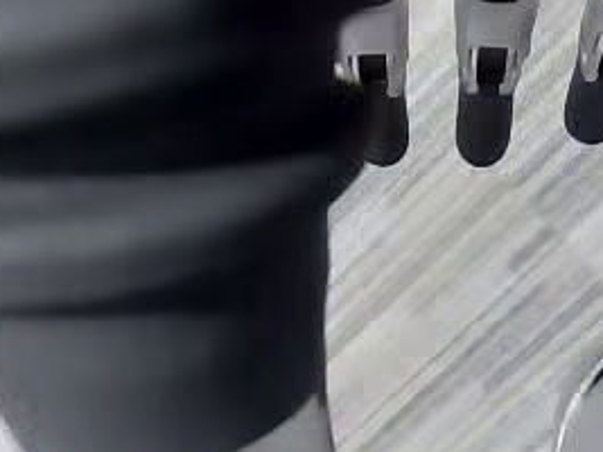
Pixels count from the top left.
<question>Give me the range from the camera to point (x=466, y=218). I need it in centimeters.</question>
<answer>roughly 70.0 centimeters</answer>
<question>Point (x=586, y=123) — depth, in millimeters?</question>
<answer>roughly 172 millimeters</answer>
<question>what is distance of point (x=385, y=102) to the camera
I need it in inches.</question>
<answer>roughly 6.2 inches</answer>
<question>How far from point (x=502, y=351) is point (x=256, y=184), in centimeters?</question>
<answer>roughly 64.0 centimeters</answer>
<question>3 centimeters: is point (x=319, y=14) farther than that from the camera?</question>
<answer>yes</answer>
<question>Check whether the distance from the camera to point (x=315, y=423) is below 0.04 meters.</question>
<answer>no</answer>
